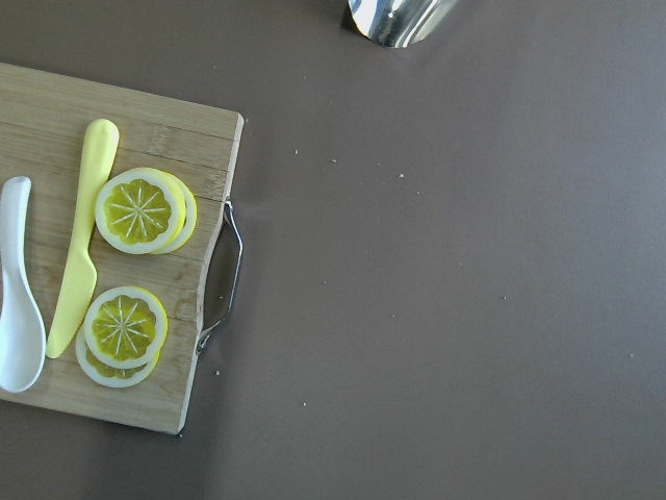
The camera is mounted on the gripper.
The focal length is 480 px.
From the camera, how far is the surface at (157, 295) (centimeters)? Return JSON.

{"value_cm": 34.7}

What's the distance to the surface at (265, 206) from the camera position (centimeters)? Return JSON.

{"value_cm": 36.2}

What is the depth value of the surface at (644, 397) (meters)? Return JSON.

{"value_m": 0.372}

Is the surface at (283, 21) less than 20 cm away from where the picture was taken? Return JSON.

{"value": false}

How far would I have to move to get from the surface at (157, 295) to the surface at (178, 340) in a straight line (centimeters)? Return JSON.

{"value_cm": 3.6}

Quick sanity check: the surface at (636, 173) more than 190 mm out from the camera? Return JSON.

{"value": true}

